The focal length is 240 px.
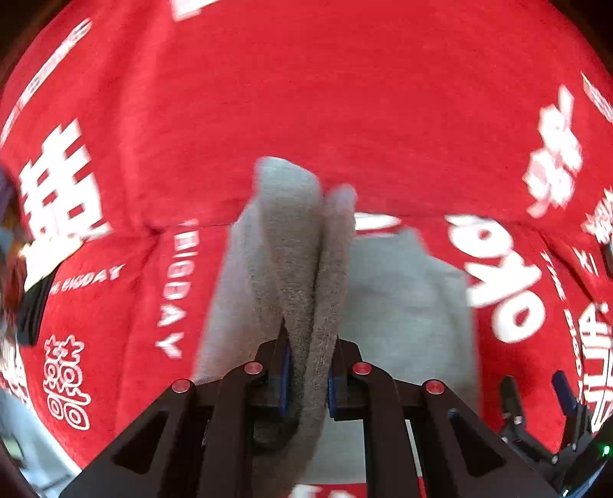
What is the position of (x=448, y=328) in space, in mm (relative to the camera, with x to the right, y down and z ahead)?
(149, 72, 213)

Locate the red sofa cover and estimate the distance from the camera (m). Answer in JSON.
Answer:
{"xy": [345, 95], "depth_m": 0.174}

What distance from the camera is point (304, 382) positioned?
8.4 cm

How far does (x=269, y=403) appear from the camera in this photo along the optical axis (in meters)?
0.063

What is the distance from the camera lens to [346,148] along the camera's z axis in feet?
0.699

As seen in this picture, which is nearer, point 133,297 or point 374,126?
point 374,126

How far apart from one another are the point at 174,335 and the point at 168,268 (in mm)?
112

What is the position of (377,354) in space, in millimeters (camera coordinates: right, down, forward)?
(65, 88, 203)

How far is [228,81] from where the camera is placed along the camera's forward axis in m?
0.166

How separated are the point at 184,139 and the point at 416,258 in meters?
0.298

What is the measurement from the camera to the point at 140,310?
0.940 ft

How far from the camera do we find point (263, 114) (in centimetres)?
19.0

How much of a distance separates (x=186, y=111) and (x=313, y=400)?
0.877ft

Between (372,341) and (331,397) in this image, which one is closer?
(331,397)

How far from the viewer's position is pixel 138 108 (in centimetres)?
18.3

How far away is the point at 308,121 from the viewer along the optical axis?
0.637 feet

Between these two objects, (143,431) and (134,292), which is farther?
(134,292)

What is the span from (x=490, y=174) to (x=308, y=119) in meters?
0.225

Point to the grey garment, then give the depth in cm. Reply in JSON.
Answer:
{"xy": [302, 268], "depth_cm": 11.4}
